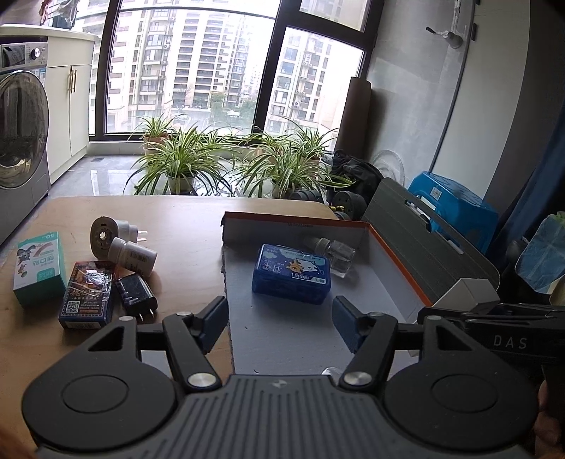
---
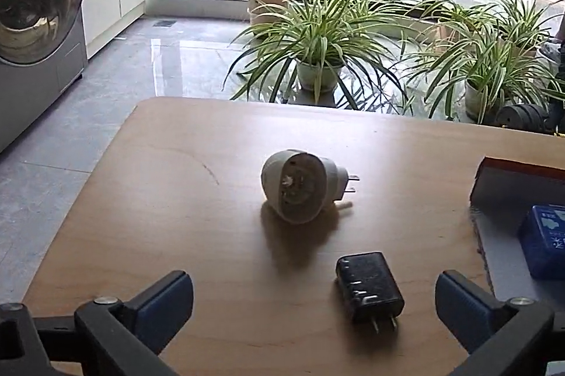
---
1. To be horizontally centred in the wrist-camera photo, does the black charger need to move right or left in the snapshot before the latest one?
Right
